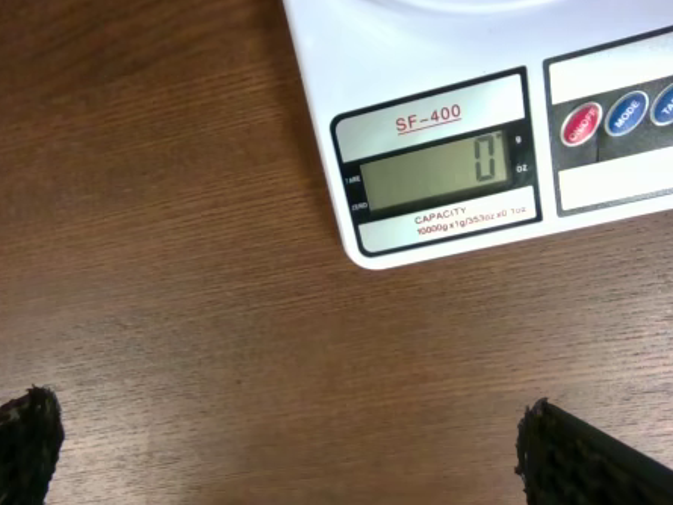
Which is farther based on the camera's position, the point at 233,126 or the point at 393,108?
the point at 233,126

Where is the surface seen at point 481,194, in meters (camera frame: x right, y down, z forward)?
(0.053, -0.021, 0.185)

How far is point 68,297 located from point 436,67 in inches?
7.42

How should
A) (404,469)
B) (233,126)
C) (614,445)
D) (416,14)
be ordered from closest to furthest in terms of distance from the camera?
(614,445) → (416,14) → (233,126) → (404,469)

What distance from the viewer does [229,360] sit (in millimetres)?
226

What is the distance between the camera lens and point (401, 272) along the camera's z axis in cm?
21.1

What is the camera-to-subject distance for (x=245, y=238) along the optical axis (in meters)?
0.211

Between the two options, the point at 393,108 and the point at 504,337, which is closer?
the point at 393,108

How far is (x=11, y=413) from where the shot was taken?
81mm

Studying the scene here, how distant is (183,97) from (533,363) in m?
0.186

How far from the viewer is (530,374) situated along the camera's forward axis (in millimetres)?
219

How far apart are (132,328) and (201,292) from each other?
40 millimetres

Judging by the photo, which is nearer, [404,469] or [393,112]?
[393,112]

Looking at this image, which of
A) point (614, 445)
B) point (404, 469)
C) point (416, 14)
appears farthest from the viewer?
point (404, 469)

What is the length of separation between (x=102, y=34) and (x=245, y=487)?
219mm

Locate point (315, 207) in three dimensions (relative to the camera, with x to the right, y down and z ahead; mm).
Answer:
(-9, -19, 206)

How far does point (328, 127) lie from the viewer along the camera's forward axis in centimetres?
17.7

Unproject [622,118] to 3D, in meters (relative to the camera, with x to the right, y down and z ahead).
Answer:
(0.097, -0.046, 0.174)

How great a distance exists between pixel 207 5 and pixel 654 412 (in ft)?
0.828

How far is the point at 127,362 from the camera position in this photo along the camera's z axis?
0.229 m

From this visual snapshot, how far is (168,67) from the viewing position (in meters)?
0.195

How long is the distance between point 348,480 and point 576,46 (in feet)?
0.673

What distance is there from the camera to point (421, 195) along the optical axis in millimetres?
185
